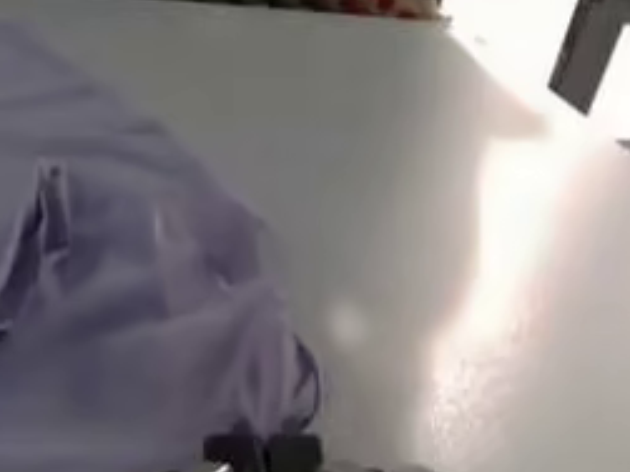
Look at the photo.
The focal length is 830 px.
Query: Tell which is farther away: the point at (292, 307) or the point at (79, 365).
Result: the point at (292, 307)
Query: The point at (129, 111) vs the point at (560, 144): is the first one nearer the camera? Write 1 for yes and 0 for no.
Result: 1
Query: How far away from the viewer does the point at (385, 81) sit? Don't use digits.
Result: fifty-nine centimetres
Query: How far is the point at (503, 445) from me, looking through this camera? Don't use digits.
Result: thirty centimetres
Query: Looking at this photo, what's the depth of the point at (161, 43)? Don't use digits.
Result: fifty-seven centimetres
